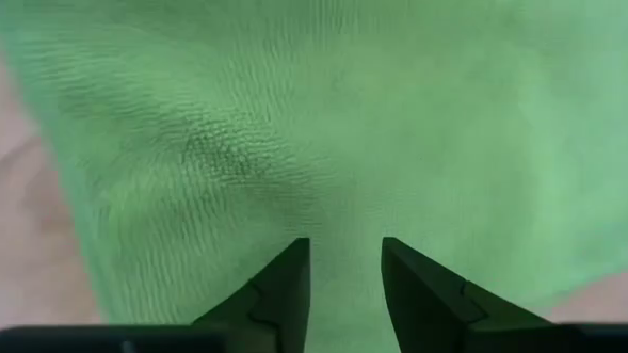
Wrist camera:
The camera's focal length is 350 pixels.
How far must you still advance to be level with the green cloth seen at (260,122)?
That'd be 0.016 m.
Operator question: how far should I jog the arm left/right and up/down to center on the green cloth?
Shift 0.028 m to the left and 0.040 m up.
